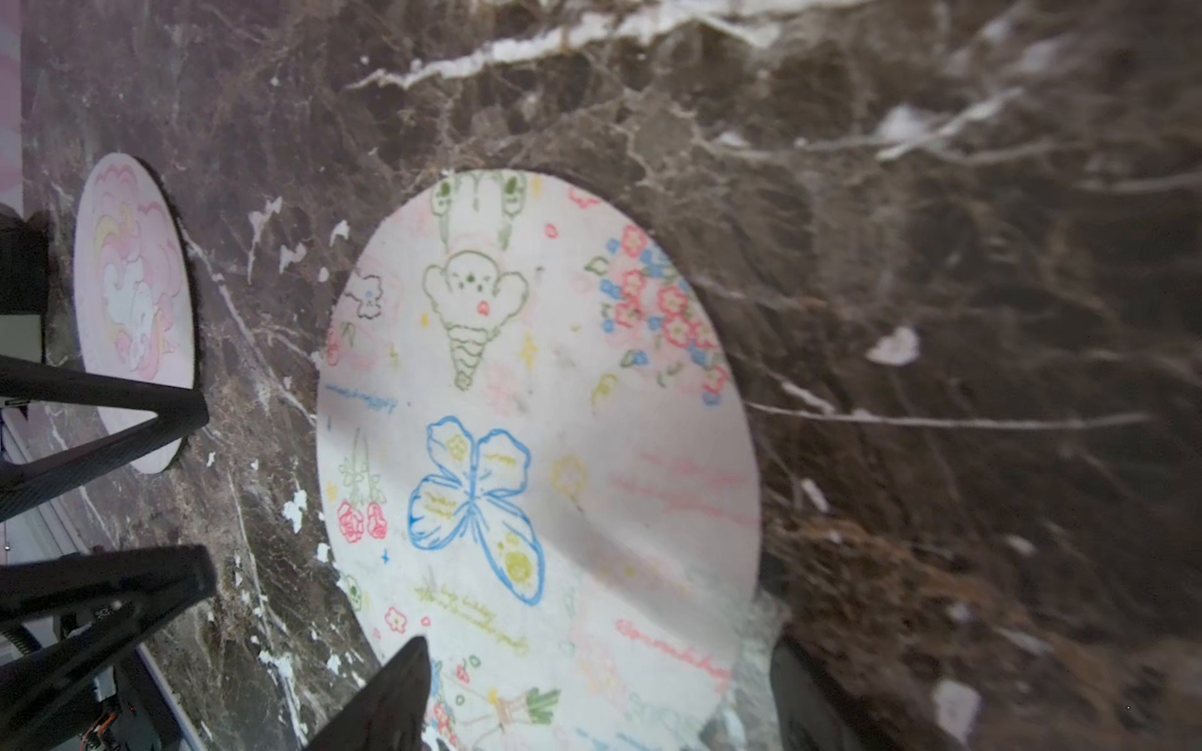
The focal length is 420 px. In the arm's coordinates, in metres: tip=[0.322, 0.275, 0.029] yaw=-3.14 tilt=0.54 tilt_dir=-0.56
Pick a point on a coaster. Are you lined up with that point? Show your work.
Coaster: pixel (540, 480)
Where the gripper would land: (649, 568)
Error right in the picture ≈ -0.036 m
Error up in the picture ≈ 0.015 m
Picture right, in the arm's axes = (cos(yaw), sin(yaw)) = (cos(-3.14), sin(-3.14)) = (-1.000, -0.002)
Picture up, in the arm's axes = (-sin(yaw), cos(yaw)) = (0.002, -1.000)
Move = error right * picture right + error up * picture up = -0.036 * (-1.000, -0.002) + 0.015 * (0.002, -1.000) = (0.036, -0.015) m
Target = tip + move = (0.322, 0.275) + (0.036, -0.015) = (0.358, 0.260) m
Length of the move = sqrt(0.036^2 + (-0.015)^2) = 0.039 m
Lined up (within 0.02 m)? 0.039 >= 0.02, so no
